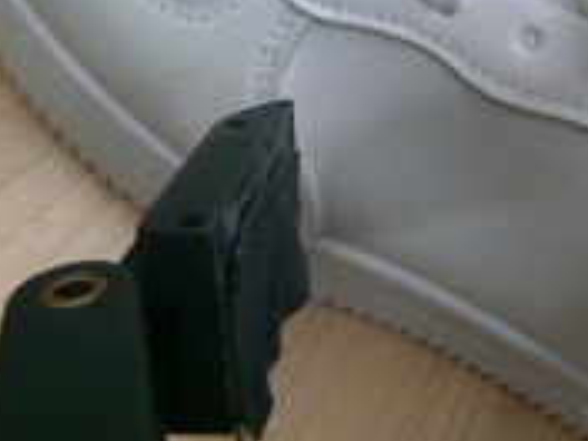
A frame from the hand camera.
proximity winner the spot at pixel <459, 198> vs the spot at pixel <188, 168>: The spot at pixel <188, 168>
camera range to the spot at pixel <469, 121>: 5 inches
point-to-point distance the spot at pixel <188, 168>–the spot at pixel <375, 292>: 3 inches
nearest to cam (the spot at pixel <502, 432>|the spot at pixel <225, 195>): The spot at pixel <225, 195>
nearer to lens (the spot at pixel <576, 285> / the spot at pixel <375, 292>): The spot at pixel <576, 285>
